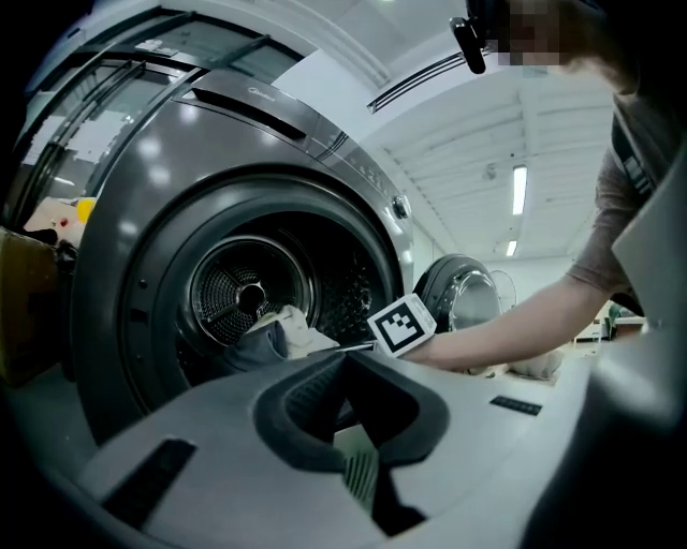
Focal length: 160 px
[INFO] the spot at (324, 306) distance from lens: 65.5 centimeters
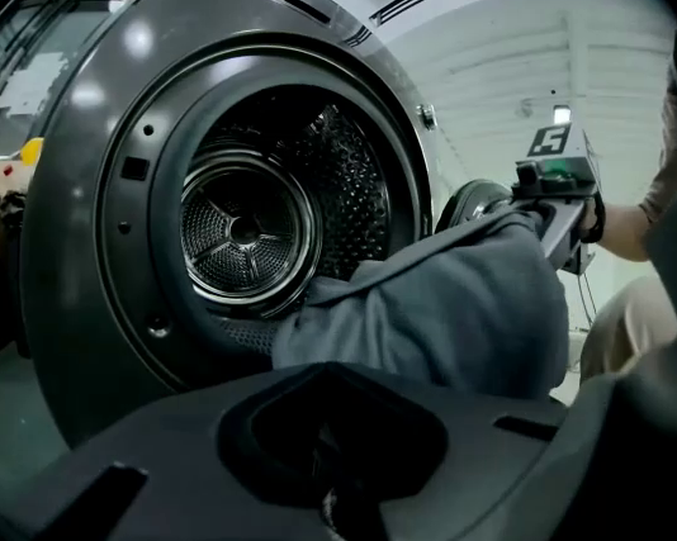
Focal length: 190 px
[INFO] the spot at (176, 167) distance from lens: 10.0 centimeters
